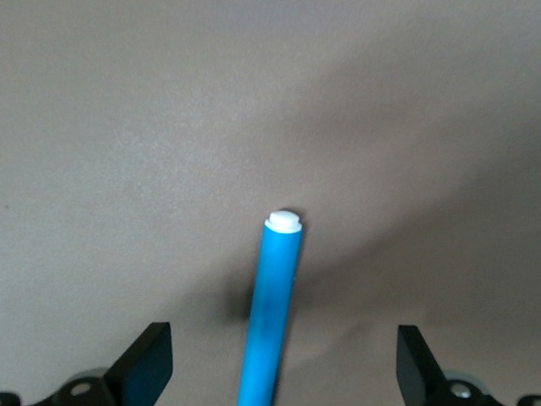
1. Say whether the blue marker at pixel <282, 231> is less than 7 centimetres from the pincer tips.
Yep
